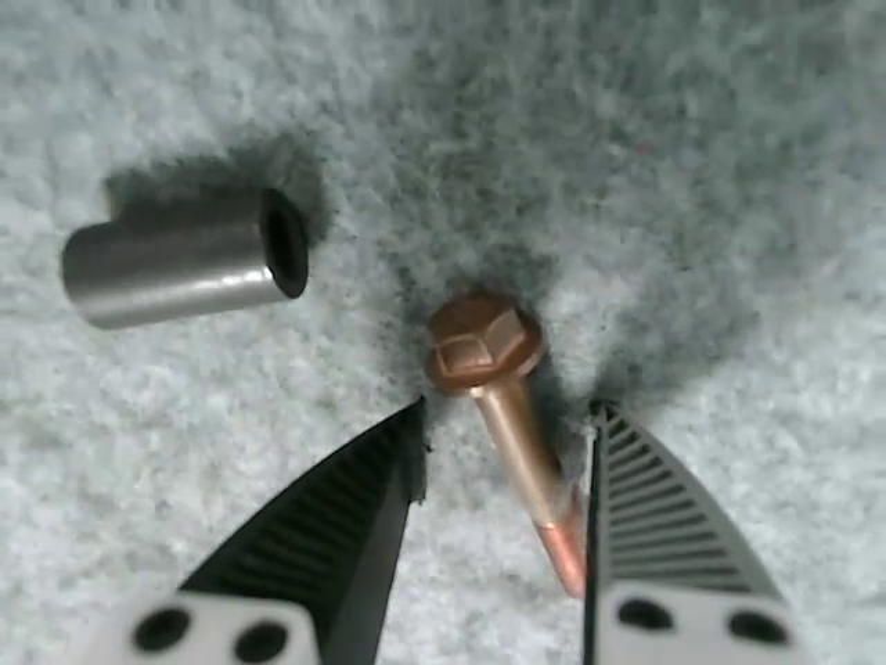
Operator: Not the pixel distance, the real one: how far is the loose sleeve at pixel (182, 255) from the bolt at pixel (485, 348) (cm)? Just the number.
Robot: 5.7
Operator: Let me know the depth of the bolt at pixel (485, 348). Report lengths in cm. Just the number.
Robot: 11.3
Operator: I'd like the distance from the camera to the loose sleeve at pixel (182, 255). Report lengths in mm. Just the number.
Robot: 111
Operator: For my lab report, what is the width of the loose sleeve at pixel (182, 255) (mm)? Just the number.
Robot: 21
